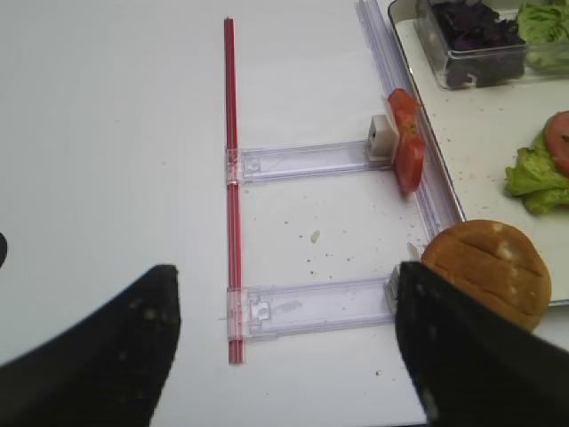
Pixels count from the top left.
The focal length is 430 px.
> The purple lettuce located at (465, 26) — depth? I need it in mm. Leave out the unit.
460
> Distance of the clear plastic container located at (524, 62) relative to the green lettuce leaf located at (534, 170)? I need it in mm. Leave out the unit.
137
